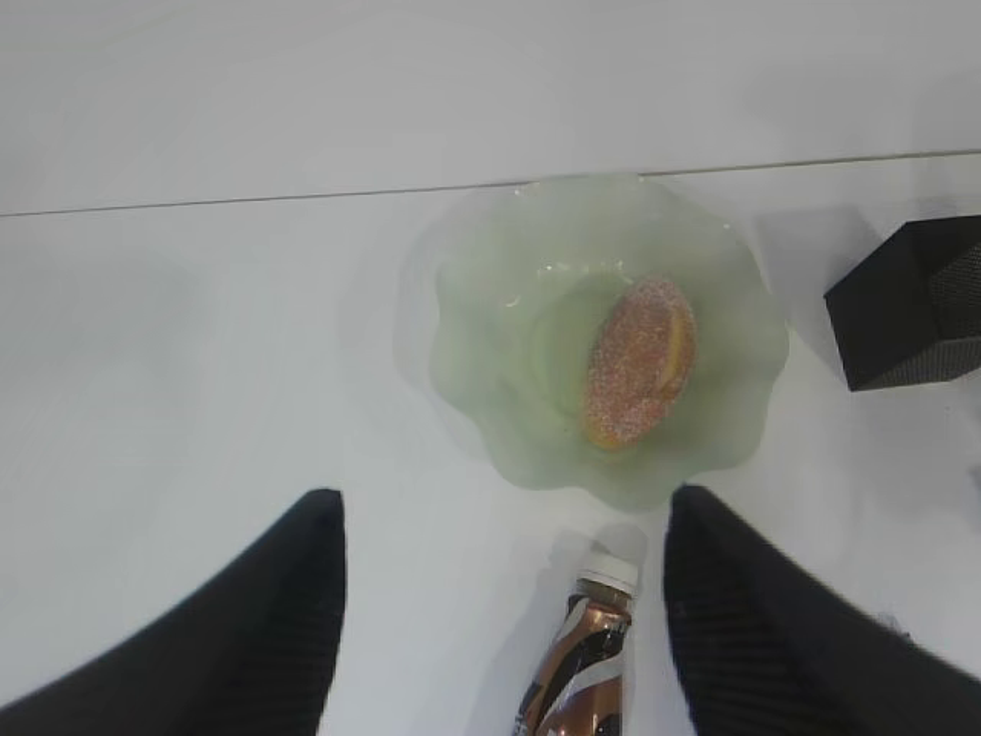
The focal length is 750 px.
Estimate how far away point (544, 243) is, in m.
0.512
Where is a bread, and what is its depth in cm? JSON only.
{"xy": [638, 361], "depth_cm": 44.7}
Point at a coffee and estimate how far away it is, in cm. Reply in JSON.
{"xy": [590, 675], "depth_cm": 40.6}
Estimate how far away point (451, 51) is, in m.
0.592
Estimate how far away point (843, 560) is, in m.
0.475
